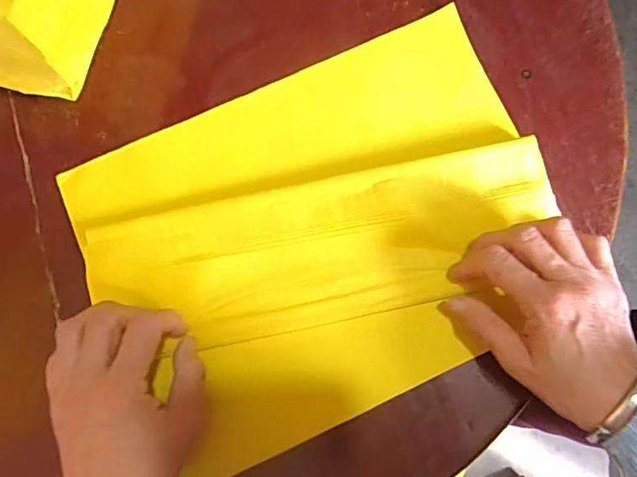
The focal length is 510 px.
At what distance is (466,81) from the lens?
0.41m

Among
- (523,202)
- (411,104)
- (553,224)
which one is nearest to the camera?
(553,224)

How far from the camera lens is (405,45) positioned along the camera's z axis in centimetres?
42.1

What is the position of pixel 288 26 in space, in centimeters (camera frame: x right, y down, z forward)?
(-2.4, -18.3, 43.8)

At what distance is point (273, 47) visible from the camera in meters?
0.44

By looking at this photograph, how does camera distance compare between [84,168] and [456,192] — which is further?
[84,168]

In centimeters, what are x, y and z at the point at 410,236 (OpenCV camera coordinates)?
(7.1, -0.2, 37.8)

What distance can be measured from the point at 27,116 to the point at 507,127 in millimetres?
398

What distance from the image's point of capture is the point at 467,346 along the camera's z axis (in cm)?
37.2

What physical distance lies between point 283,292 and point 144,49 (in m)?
0.24

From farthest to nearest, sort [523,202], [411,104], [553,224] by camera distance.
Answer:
[411,104] > [523,202] > [553,224]

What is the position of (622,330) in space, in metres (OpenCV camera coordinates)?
(0.196, 0.059, 0.312)

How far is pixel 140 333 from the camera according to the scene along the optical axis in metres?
0.34

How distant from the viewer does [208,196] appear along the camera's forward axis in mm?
406

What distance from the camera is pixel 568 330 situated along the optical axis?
29.9 cm

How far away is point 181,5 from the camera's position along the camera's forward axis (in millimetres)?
449

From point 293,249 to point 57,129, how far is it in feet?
0.75

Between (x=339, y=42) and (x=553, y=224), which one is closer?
(x=553, y=224)

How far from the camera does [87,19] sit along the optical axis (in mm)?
418

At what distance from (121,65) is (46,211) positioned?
0.14 meters

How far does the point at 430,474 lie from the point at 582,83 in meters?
0.33

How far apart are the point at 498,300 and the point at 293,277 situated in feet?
0.49

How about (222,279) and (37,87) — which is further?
(37,87)
